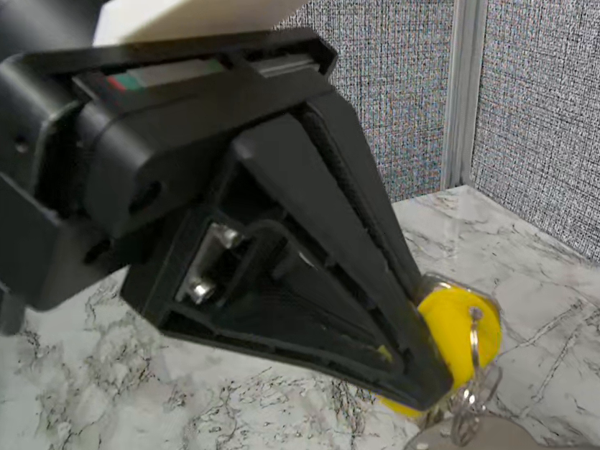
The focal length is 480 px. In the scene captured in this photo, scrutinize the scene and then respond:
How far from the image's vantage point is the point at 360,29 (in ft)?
2.403

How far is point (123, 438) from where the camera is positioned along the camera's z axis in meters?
0.446

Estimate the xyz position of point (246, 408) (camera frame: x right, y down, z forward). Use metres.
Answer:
(-0.041, 0.152, 0.455)

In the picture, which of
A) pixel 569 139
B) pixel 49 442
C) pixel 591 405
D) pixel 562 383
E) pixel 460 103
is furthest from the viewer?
pixel 460 103

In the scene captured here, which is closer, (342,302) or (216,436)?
(342,302)

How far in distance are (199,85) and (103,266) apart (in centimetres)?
4.4

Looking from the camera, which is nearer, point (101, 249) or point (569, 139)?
point (101, 249)

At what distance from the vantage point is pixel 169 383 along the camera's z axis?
0.493 meters

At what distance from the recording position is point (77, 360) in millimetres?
538

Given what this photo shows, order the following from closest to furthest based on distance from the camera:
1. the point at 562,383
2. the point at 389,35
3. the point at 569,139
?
the point at 562,383 < the point at 569,139 < the point at 389,35

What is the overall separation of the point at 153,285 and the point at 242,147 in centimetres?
4.9

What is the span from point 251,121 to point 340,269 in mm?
39

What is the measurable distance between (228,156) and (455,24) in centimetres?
78.4

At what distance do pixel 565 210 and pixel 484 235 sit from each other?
0.135 meters

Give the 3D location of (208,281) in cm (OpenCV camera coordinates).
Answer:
(-2.2, 1.4, 13.7)

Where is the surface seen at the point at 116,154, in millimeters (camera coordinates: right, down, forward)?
(-30, -12, 94)

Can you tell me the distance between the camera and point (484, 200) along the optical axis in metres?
0.769

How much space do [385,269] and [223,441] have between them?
354mm

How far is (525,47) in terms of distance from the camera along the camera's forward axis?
2.253ft

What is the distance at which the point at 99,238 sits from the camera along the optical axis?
0.373ft

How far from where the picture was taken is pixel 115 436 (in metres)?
0.450

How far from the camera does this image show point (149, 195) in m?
0.104

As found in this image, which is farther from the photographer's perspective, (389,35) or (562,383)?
(389,35)
